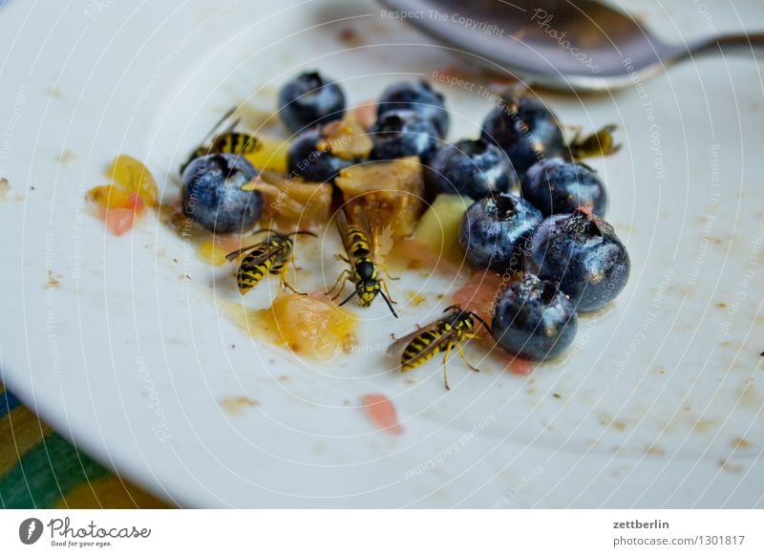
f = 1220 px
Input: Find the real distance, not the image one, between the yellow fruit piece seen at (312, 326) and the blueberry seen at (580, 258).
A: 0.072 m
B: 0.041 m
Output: B: 0.041 m
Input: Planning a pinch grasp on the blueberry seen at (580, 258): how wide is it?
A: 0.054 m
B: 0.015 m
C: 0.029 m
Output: B: 0.015 m
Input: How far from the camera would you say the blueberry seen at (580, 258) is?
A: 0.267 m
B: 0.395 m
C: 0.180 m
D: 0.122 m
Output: C: 0.180 m
